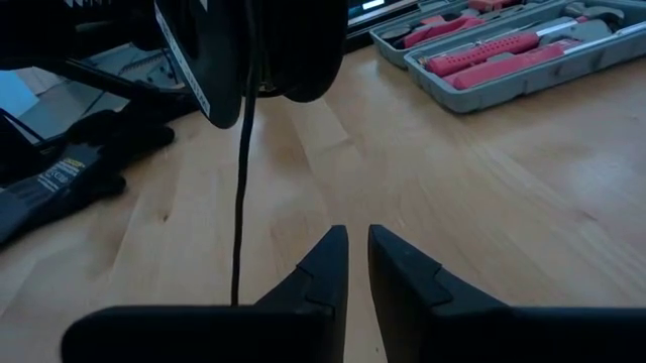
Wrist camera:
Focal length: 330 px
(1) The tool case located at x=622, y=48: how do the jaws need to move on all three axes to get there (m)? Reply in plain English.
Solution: Approximately 0.226 m to the right, 0.064 m up and 0.187 m forward.
